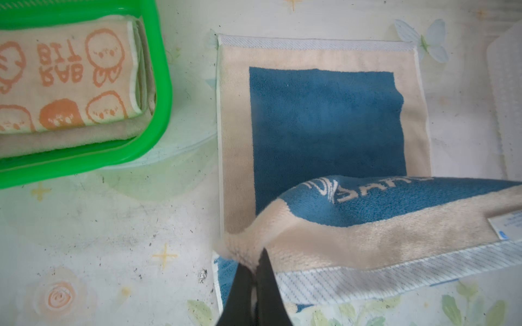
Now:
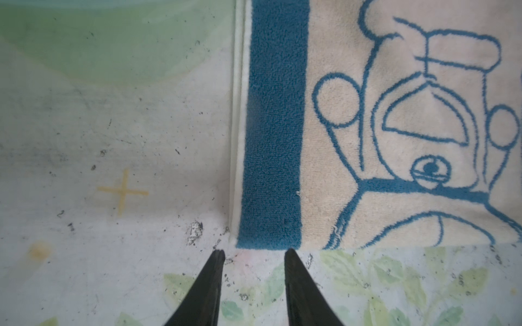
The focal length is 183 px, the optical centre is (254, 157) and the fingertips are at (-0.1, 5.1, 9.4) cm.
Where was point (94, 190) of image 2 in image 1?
[151, 256]
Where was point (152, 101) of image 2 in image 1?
[177, 206]
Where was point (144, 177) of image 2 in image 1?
[175, 247]
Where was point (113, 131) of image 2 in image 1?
[159, 224]
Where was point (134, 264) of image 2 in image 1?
[171, 295]
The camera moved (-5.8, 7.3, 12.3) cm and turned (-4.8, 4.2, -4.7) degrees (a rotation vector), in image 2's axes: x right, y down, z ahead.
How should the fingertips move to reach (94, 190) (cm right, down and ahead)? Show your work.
In image 1: (151, 256)
Lens distortion: small, but non-square pixels can throw off triangulation
Depth by eye ≈ 13.1 cm
Right of the camera = (x - centre x) · depth / focal length = (94 - 254) · 13.1 / 183 = -11.5 cm
Down from the camera = (y - centre y) · depth / focal length = (190 - 157) · 13.1 / 183 = 2.4 cm
Offset = (right, down, depth) - fingertips = (-11.5, 2.4, 13.1) - (-0.1, 5.1, 9.4) = (-11.4, -2.7, 3.7) cm
Between the fingers? no
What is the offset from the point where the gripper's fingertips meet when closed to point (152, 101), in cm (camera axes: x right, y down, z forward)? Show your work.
In image 1: (177, 206)
Lens distortion: small, but non-square pixels can throw off triangulation
Depth by eye ≈ 13.8 cm
Right of the camera ≈ -7.7 cm
Down from the camera ≈ -3.9 cm
Offset = (right, down, depth) - fingertips = (-7.7, -3.9, 13.8) - (-0.1, 5.1, 9.4) = (-7.6, -9.0, 4.4) cm
Between the fingers? no
